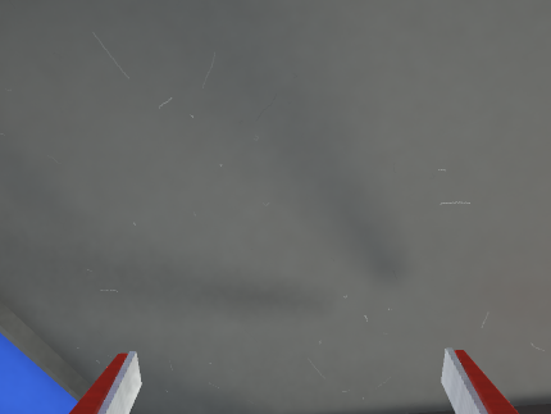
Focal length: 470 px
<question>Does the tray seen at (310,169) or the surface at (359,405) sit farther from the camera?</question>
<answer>the surface at (359,405)</answer>
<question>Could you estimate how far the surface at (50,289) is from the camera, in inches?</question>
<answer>7.2 inches</answer>
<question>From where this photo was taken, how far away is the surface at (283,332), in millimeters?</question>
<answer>167 millimeters</answer>
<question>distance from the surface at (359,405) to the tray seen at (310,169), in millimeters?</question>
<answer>109 millimeters</answer>
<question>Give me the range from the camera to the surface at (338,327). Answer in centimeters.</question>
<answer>15.9 centimeters</answer>
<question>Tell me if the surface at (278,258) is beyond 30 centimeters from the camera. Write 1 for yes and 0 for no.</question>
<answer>0</answer>
